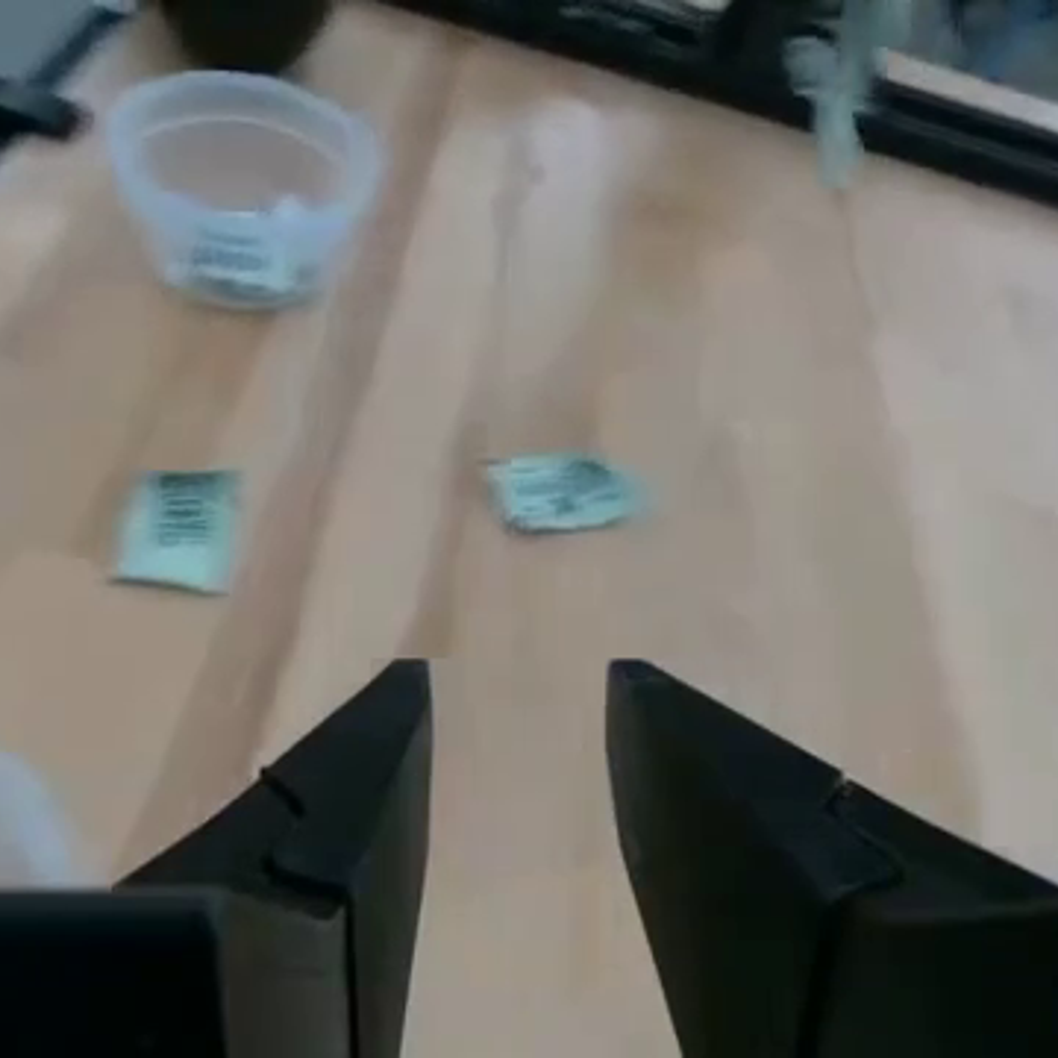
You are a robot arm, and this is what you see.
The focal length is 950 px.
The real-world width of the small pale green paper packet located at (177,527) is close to 4 centimetres.
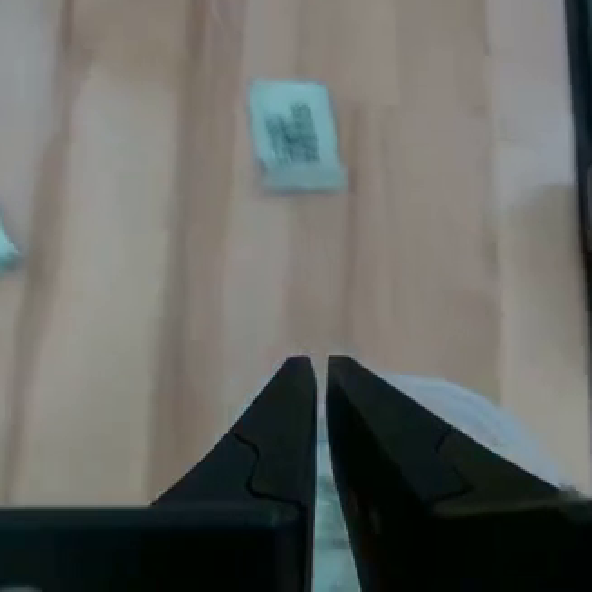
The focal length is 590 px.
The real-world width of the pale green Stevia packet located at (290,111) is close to 3 centimetres.
